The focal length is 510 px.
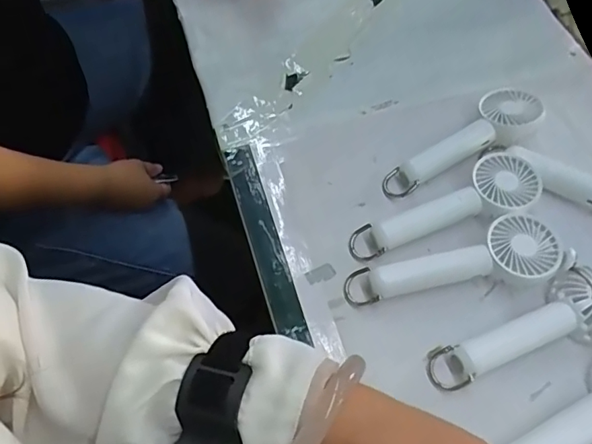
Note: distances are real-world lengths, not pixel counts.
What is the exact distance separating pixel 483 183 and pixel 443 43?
21.2 centimetres

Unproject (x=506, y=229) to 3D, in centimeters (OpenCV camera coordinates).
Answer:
(16.6, 0.6, 40.4)

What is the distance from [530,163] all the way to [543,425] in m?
0.214

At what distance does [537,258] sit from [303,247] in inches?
7.12

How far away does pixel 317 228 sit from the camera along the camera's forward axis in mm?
431

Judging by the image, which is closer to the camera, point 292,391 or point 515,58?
point 292,391

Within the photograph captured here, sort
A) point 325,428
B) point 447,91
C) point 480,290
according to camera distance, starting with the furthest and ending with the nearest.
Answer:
point 447,91 > point 480,290 > point 325,428

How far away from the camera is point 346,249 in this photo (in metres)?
0.419

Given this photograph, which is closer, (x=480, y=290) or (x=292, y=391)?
(x=292, y=391)

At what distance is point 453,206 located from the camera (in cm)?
41.9

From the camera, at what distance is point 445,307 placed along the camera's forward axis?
0.399 m

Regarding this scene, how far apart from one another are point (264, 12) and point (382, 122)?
0.195 m

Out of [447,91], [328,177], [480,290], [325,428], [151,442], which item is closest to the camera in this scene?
[325,428]

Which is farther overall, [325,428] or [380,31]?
[380,31]

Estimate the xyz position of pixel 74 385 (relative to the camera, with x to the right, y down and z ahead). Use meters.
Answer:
(-0.123, 0.091, 0.283)

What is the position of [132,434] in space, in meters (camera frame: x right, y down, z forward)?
(-0.088, 0.114, 0.274)

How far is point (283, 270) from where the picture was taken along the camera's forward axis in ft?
1.342

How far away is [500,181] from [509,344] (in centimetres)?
13.6

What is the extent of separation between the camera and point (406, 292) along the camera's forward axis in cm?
39.4

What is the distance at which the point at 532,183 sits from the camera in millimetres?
426

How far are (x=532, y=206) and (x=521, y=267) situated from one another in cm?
6.5

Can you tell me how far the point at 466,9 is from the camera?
0.590m

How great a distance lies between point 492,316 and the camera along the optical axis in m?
0.400
